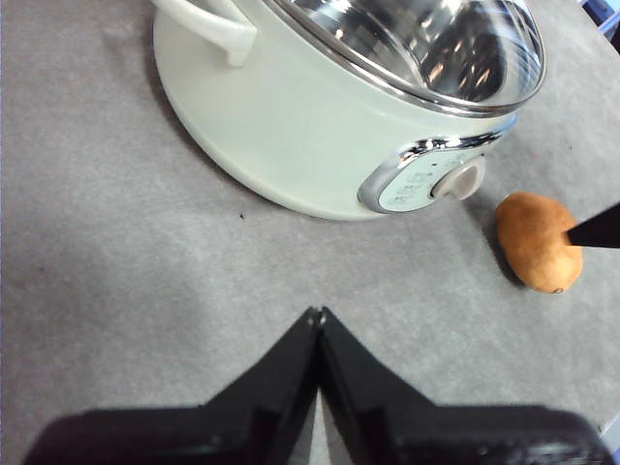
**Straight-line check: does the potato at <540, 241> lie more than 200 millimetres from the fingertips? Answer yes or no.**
yes

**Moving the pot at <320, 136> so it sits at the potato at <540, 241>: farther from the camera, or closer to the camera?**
farther

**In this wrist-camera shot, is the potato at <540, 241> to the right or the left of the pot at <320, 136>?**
right

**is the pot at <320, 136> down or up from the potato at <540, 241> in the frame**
up

